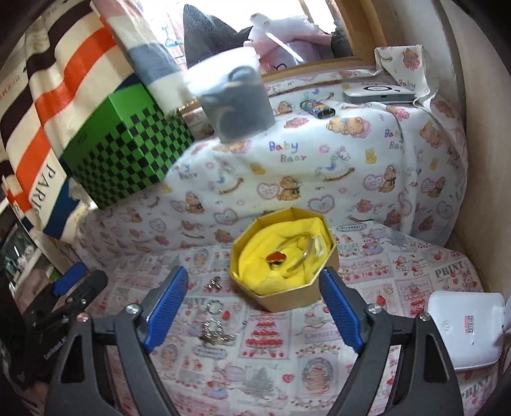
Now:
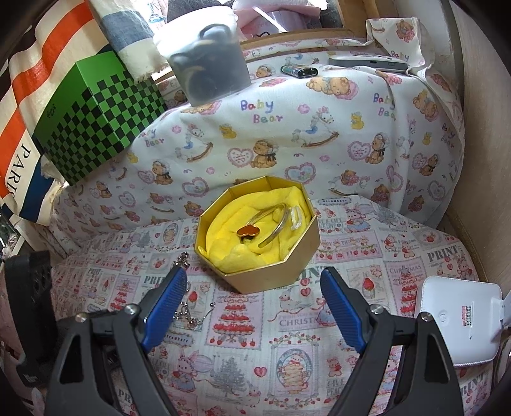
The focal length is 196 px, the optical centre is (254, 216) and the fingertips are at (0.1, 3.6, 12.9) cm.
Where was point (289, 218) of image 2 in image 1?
[313, 247]
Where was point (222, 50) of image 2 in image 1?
[249, 91]
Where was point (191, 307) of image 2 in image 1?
[224, 324]
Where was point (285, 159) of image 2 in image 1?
[307, 192]
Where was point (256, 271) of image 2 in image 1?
[285, 293]
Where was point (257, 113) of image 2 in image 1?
[284, 154]
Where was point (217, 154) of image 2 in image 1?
[247, 188]
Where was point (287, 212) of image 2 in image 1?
[311, 241]
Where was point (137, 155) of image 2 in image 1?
[171, 186]
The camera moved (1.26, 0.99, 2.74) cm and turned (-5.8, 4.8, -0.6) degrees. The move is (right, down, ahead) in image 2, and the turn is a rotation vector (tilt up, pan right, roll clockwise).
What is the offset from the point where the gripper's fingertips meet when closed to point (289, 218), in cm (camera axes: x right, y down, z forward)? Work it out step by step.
Same point in image 1: (313, 247)
Lens distortion: small
Without the rotation = (313, 247) rotated by (5.8, -4.8, 0.6) degrees = (295, 227)
Disparity in y = 227 - 218 = 9 px, too small to triangulate
Estimated depth ~ 17.7 cm
Right of the camera = (x - centre x) * depth / focal length = (289 - 254) * 17.7 / 196 = 3.2 cm
Down from the camera = (y - centre y) * depth / focal length = (218 - 216) * 17.7 / 196 = 0.2 cm
From the fingertips = (right, down, depth) - fingertips = (3.2, 0.2, 17.7) - (0.1, 3.6, 12.9) = (3.1, -3.4, 4.8) cm
Is that point where the fingertips would close? no
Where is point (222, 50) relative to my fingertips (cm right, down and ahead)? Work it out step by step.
Same point in image 1: (249, 91)
Lens distortion: too large to triangulate
Estimated depth ~ 13.8 cm
Right of the camera ~ -3.1 cm
Down from the camera ~ -16.1 cm
From the fingertips = (right, down, depth) - fingertips = (-3.1, -16.1, 13.8) - (0.1, 3.6, 12.9) = (-3.2, -19.7, 0.9) cm
Is that point where the fingertips would close? no
